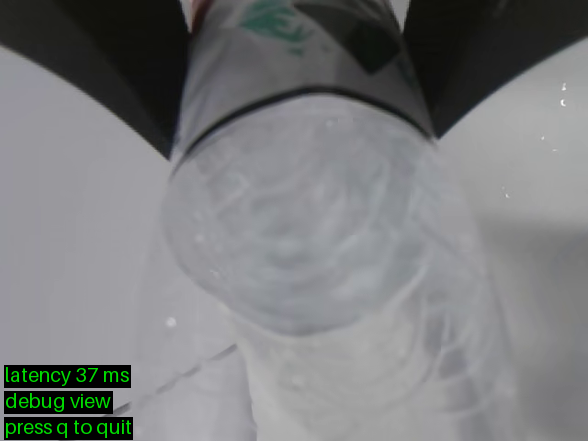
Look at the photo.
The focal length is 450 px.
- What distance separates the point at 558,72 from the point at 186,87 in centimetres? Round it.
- Approx. 19 cm
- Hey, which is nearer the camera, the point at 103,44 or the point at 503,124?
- The point at 103,44
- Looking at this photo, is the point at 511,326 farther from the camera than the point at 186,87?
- Yes
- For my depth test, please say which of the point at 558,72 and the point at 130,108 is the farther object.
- The point at 558,72
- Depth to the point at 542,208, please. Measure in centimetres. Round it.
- Approx. 23 cm
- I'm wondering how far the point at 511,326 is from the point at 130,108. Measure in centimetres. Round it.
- Approx. 25 cm
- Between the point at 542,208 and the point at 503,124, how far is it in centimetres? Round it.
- Approx. 5 cm
